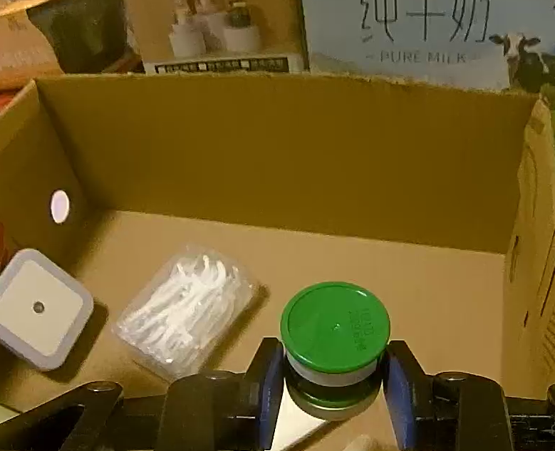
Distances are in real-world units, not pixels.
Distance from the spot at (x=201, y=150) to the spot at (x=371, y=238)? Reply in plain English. Straight-line distance, the spot at (x=371, y=238) to the spot at (x=201, y=150): 129 mm.
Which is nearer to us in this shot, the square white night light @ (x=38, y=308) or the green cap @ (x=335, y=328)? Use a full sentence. Weighing the square white night light @ (x=38, y=308) against the green cap @ (x=335, y=328) for camera distance, the nearer is the green cap.
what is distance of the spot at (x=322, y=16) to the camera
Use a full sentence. In this image, the depth of the spot at (x=322, y=16) is roughly 348 mm.
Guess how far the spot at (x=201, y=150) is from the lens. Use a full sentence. The spot at (x=201, y=150) lies at roughly 343 mm from the camera.
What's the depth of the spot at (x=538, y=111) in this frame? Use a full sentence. From the lens, the spot at (x=538, y=111) is about 241 mm away.
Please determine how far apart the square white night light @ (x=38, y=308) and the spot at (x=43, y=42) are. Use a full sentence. In the real scene, the square white night light @ (x=38, y=308) and the spot at (x=43, y=42) are separated by 202 mm, point to point.
